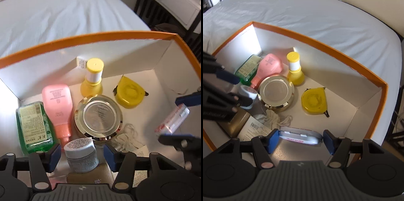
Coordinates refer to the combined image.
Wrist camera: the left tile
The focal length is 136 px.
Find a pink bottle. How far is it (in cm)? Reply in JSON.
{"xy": [58, 105], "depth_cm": 19.1}
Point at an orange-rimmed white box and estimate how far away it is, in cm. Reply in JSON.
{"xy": [63, 42], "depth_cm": 14.8}
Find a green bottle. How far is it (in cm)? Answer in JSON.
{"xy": [34, 125], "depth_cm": 18.8}
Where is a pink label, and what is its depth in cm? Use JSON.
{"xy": [172, 121], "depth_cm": 16.5}
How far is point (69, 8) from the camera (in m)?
0.35
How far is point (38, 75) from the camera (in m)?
0.19
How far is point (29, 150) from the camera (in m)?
0.18
